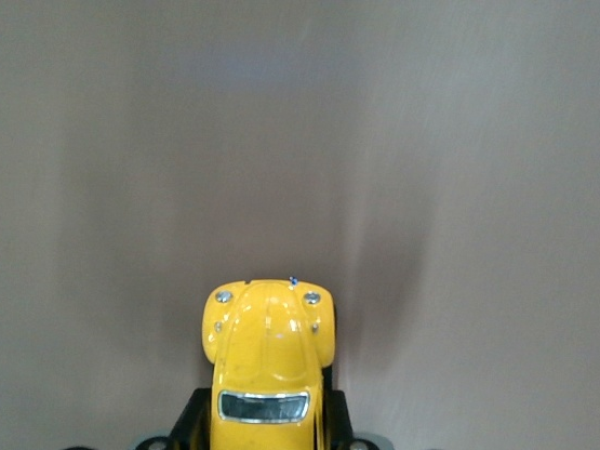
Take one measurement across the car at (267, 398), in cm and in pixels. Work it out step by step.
Real span ~ 3.5 cm
Edge pixels: (212, 398), (322, 398)
Apparent span = 322 - 212 = 110 px
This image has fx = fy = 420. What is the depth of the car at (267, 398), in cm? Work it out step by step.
Distance from the camera = focal length * real span / apparent span = 420 * 3.5 / 110 = 13.4 cm
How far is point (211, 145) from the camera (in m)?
0.15
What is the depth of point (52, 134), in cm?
15.4
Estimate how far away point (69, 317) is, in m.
0.16
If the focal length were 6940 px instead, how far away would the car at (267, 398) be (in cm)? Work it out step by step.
Distance from the camera = focal length * real span / apparent span = 6940 * 3.5 / 110 = 220.8 cm
